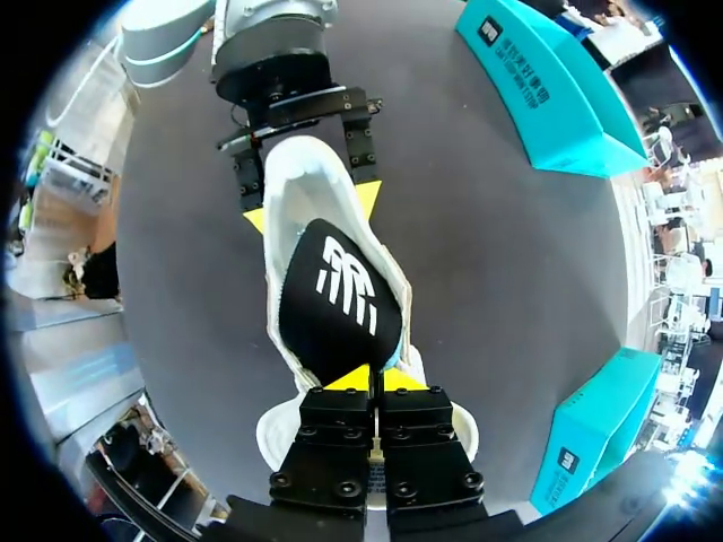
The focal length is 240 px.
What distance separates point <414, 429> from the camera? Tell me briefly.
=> I'd estimate 7.0 cm.
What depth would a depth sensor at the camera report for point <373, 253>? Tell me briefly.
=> It's about 13.5 cm away.
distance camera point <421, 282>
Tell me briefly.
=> Close to 25.1 cm.
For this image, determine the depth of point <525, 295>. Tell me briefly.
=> That's 27.3 cm.
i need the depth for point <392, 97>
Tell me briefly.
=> 24.4 cm or so.
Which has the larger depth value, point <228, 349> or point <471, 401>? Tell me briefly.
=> Point <471, 401> is further away.
